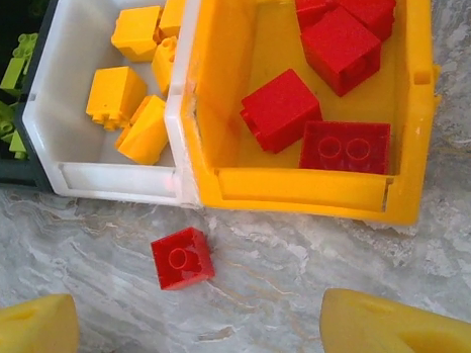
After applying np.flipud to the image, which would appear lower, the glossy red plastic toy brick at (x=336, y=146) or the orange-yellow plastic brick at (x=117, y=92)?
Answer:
the orange-yellow plastic brick
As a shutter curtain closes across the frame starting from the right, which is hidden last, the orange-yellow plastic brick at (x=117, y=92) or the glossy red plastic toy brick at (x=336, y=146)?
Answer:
the orange-yellow plastic brick
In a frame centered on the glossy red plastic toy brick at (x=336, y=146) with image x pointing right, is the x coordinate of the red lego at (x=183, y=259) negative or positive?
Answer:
negative
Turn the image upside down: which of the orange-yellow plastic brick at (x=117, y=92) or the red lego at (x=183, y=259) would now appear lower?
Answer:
the orange-yellow plastic brick
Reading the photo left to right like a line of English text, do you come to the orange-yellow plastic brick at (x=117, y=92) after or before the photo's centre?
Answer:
before
